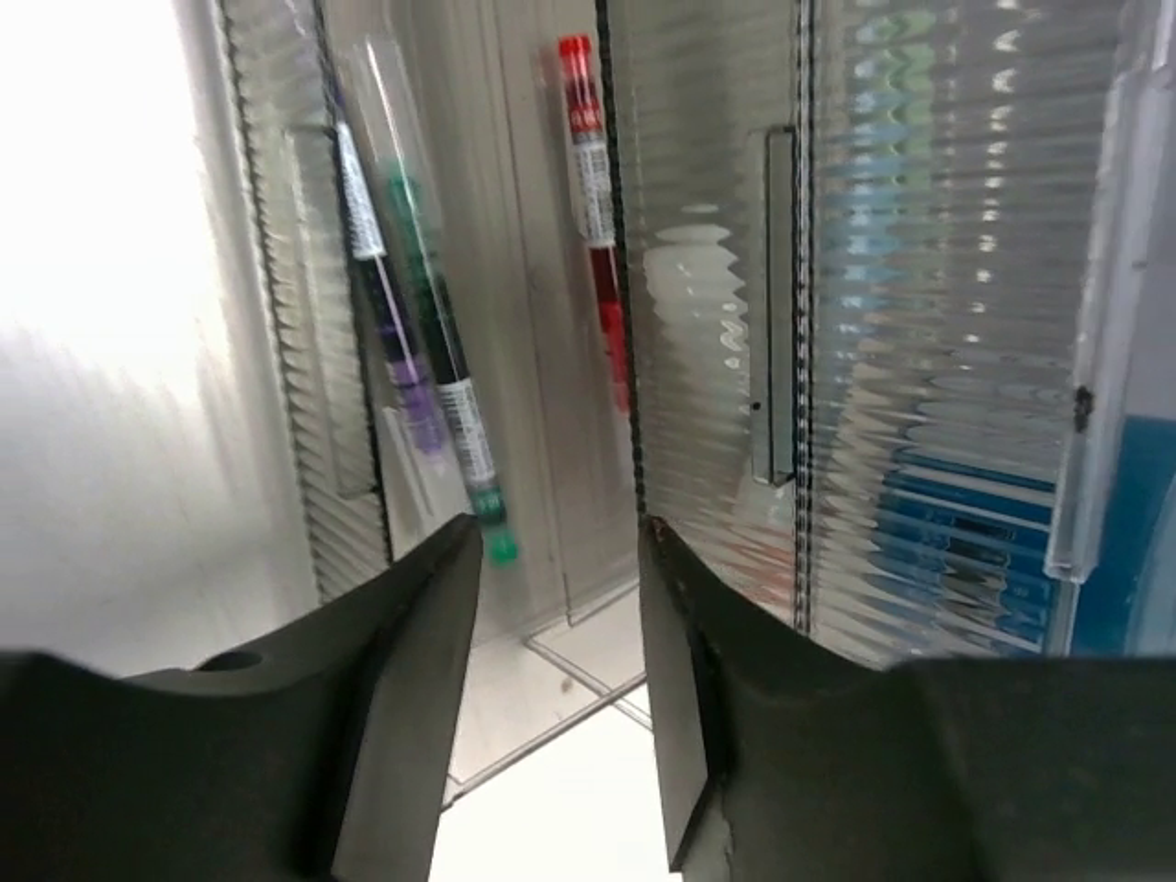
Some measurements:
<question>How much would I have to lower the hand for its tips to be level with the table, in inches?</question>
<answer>Approximately 3.0 inches.</answer>
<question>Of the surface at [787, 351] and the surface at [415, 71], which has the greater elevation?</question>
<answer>The surface at [787, 351].</answer>
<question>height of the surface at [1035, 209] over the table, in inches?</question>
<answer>Approximately 5.7 inches.</answer>
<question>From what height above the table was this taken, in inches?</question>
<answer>Approximately 7.4 inches.</answer>
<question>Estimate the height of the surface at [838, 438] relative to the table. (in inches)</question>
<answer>Approximately 4.4 inches.</answer>
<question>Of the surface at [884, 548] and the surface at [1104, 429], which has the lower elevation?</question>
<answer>The surface at [884, 548].</answer>
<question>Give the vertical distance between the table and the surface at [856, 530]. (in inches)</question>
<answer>Approximately 4.6 inches.</answer>
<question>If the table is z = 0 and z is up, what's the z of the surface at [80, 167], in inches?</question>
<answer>Approximately 0.0 inches.</answer>
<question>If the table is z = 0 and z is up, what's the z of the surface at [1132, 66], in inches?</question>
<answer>Approximately 6.0 inches.</answer>
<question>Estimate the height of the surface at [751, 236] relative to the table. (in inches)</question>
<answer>Approximately 3.6 inches.</answer>
